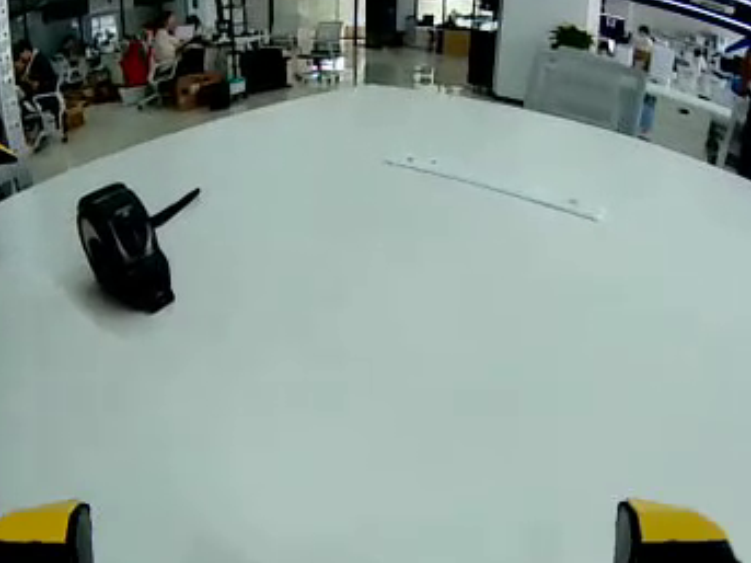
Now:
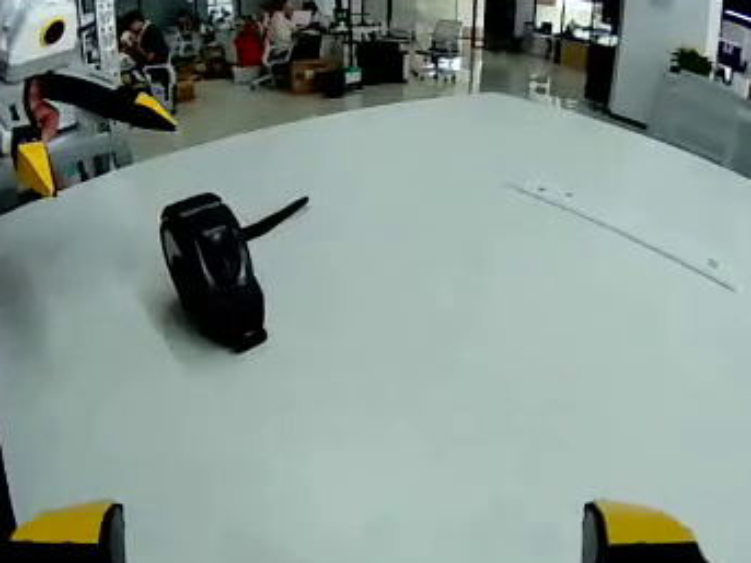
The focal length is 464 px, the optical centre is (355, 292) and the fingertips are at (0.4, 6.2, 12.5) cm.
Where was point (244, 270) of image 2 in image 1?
[150, 242]
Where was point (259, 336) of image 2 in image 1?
[168, 296]
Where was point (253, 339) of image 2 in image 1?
[163, 299]
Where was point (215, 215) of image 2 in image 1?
[124, 198]
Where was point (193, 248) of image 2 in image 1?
[108, 228]
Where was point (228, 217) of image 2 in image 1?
[135, 201]
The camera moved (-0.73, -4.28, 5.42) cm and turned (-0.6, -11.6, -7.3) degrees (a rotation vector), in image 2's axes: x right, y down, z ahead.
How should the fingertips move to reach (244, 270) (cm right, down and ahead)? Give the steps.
Match in image 1: (150, 242)
Lens distortion: too large to triangulate
Depth by eye ≈ 29.4 cm
Right of the camera ≈ -7.2 cm
Down from the camera ≈ -1.4 cm
Offset = (right, down, depth) - fingertips = (-7.2, -1.4, 29.4) - (0.4, 6.2, 12.5) = (-7.6, -7.6, 16.9) cm
Would the fingertips close on that exact spot? no
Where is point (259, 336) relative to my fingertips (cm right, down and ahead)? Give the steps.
Match in image 1: (168, 296)
Lens distortion: small
Without the rotation = (168, 296) rotated by (0.6, 11.6, 7.3) degrees = (271, 274)
Disparity in y = 274 - 336 = -62 px
Pixels from centre = 274 - 292 = -18 px
Depth = (focal length · move down - pixels from centre · move ahead) / disparity = (464 · (-4.28) - (-18) · 5.42) / (-62) = (-1985.92 - (-97.56)) / (-62) = -1888.36 / (-62) = 30.5 cm
Right of the camera = (x - centre x) · depth / focal length = (259 - 355) · 30.5 / 464 = -6.3 cm
Down from the camera = (y - centre y) · depth / focal length = (336 - 292) · 30.5 / 464 = 2.9 cm
Offset = (right, down, depth) - fingertips = (-6.3, 2.9, 30.5) - (0.4, 6.2, 12.5) = (-6.7, -3.3, 18.0) cm
Would the fingertips close on that exact spot? no
